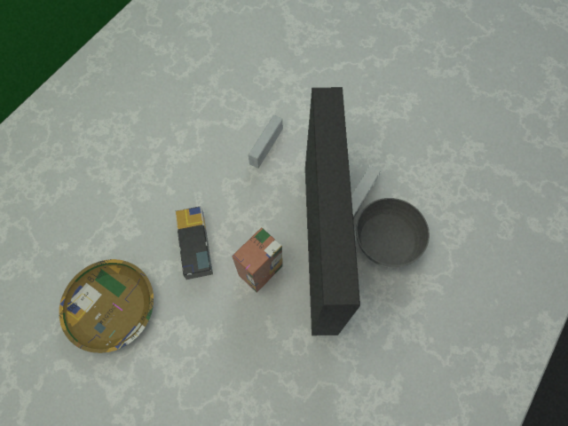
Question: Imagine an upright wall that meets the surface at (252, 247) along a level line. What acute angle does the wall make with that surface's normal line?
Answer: Around 0 degrees.

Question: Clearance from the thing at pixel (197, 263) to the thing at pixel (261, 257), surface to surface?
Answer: Around 1.0 in.

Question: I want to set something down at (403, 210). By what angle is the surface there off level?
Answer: Around 72 degrees.

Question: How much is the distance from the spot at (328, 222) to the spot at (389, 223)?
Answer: Around 6.4 in.

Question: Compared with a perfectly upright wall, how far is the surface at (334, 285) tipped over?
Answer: Around 90 degrees.

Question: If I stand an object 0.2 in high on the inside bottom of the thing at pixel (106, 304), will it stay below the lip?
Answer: Yes.

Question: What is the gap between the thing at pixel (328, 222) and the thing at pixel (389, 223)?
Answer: Around 0.8 in.

